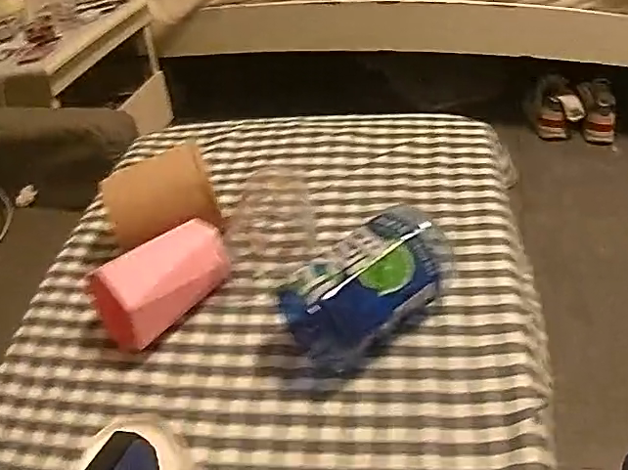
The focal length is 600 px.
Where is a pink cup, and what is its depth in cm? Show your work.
Pixel: (160, 279)
Endpoints: (140, 245), (184, 315)
Apparent size = sqrt((184 - 140)^2 + (315 - 245)^2) = 83 px
Actual size: about 5.8 cm
Depth = focal length * actual size / apparent size = 600 * 5.8 / 83 = 41.9 cm
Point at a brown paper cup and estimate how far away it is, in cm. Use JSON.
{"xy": [166, 192], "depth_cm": 43.7}
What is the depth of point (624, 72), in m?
1.634
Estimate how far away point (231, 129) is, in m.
0.638
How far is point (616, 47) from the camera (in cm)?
135.1
